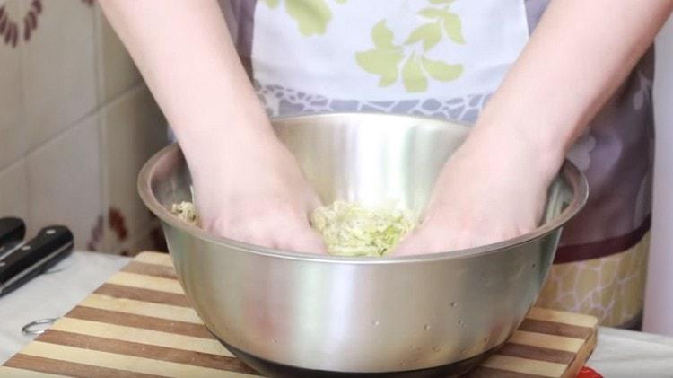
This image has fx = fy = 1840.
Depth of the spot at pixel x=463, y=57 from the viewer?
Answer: about 1.53 metres
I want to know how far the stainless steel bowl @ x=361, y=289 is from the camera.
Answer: about 1.18 metres
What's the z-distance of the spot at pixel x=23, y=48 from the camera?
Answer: about 1.75 metres
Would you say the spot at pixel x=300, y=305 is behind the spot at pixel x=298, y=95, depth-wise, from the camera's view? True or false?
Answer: false
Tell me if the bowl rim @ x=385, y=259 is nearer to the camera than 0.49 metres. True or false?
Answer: false
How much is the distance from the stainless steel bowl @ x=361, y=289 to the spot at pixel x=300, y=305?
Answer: about 0.04 metres
